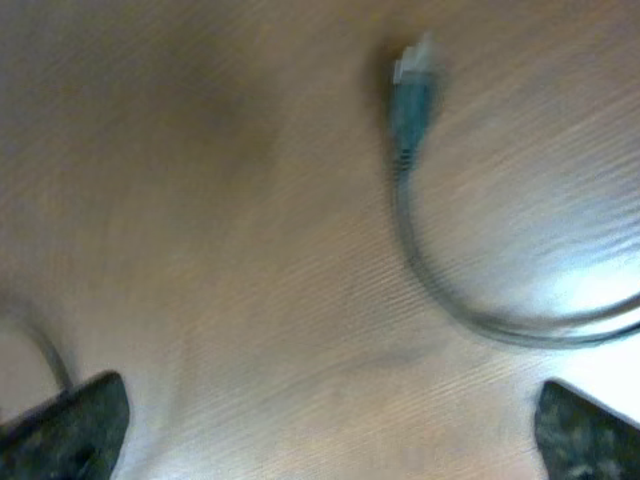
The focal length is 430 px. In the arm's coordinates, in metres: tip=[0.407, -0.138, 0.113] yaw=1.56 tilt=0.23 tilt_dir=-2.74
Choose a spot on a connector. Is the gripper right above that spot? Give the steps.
Connector: pixel (414, 78)
Where the gripper would land: (360, 256)
Gap right in the image ≈ 0.023 m
Gap up in the image ≈ 0.083 m
Image right, in the arm's axes = (cos(yaw), sin(yaw)) = (cos(1.56), sin(1.56)) = (0.011, 1.000)
Image up, in the arm's axes = (-sin(yaw), cos(yaw)) = (-1.000, 0.011)
Move = gap right · image right + gap up · image up = 0.023 · (0.011, 1.000) + 0.083 · (-1.000, 0.011) = (-0.083, 0.024) m
Goal = tip + move = (0.407, -0.138) + (-0.083, 0.024) = (0.324, -0.114) m
Distance to move = √((-0.083)² + 0.024²) = 0.086 m
Lined up (within 0.02 m)? 0.086 ≥ 0.02, so no
